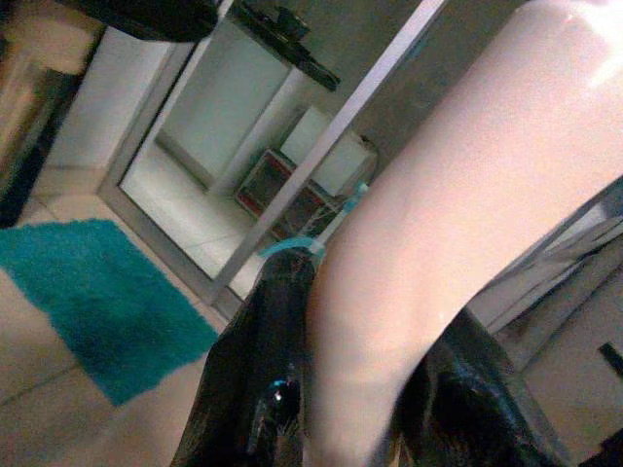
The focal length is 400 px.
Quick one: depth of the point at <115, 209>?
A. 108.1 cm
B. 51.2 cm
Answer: A. 108.1 cm
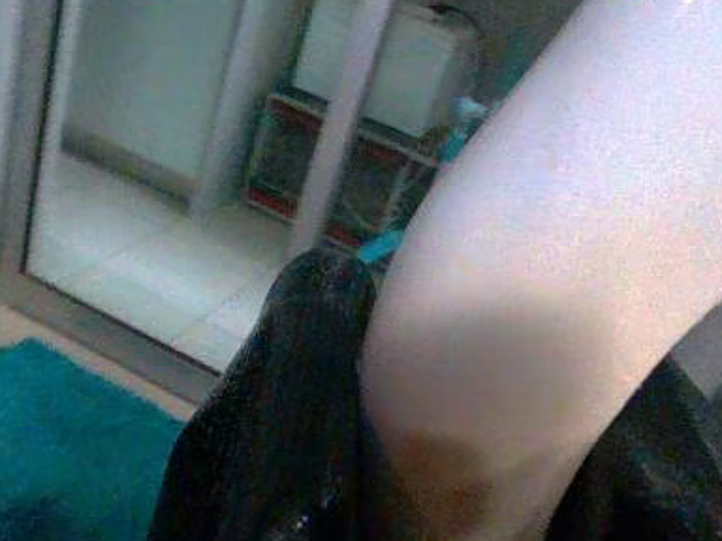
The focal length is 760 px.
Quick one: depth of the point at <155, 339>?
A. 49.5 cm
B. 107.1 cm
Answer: B. 107.1 cm
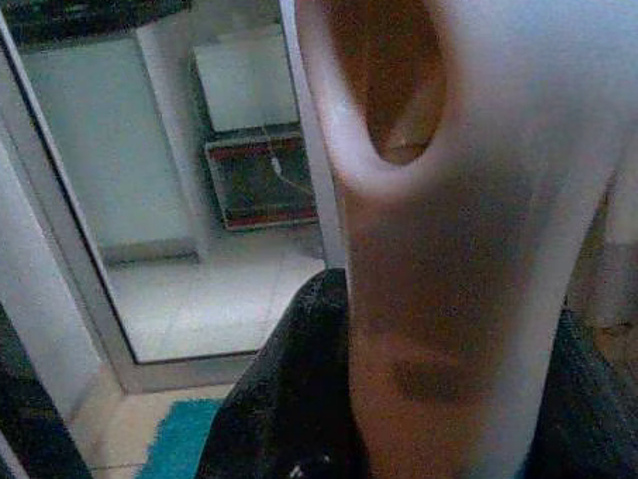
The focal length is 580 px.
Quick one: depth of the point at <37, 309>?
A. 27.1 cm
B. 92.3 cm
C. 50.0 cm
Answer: B. 92.3 cm
